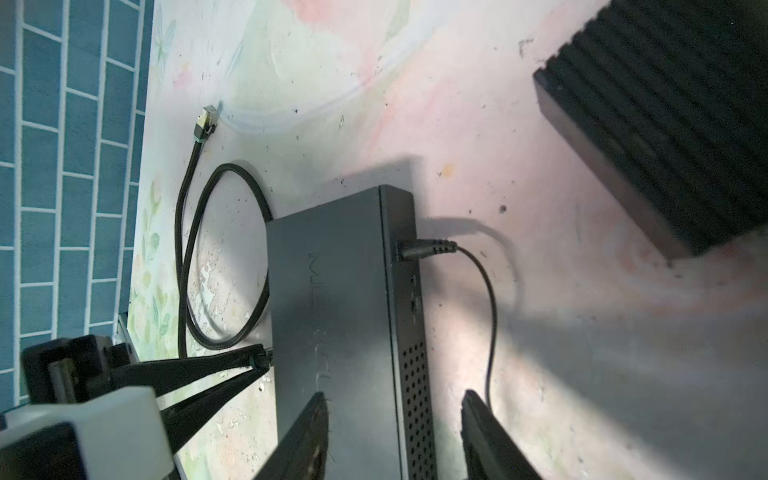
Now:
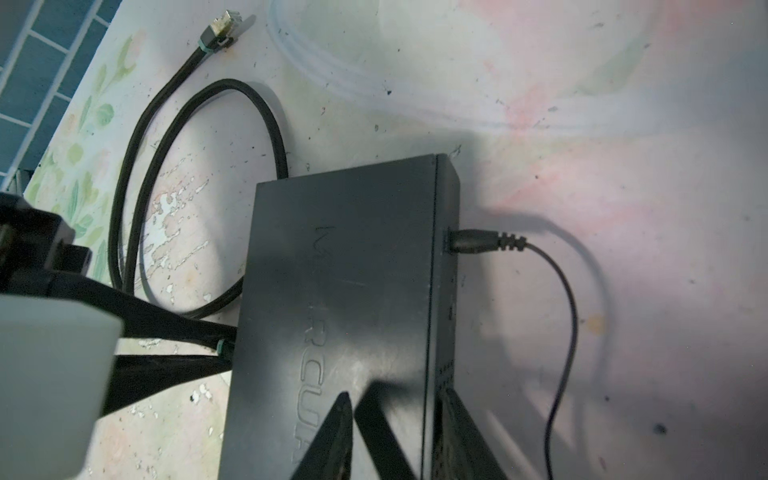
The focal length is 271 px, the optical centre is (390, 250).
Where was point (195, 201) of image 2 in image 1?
[220, 259]
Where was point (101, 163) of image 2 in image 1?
[162, 274]
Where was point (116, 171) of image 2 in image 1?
[172, 273]
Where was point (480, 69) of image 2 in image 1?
[336, 61]
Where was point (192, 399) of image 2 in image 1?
[260, 389]
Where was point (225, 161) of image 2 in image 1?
[227, 220]
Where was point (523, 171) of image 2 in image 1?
[379, 106]
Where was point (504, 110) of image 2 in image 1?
[356, 77]
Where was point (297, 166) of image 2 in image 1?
[265, 193]
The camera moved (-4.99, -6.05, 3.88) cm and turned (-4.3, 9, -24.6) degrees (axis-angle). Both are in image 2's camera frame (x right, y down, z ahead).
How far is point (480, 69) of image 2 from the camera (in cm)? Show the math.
In image 1: (336, 61)
Lens distortion: small, but non-square pixels can throw off triangulation
Depth by eye ≈ 12.9 cm
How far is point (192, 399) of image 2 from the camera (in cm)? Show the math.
In image 1: (260, 389)
Lens distortion: small, but non-square pixels can throw off triangulation
Depth by eye ≈ 18.4 cm
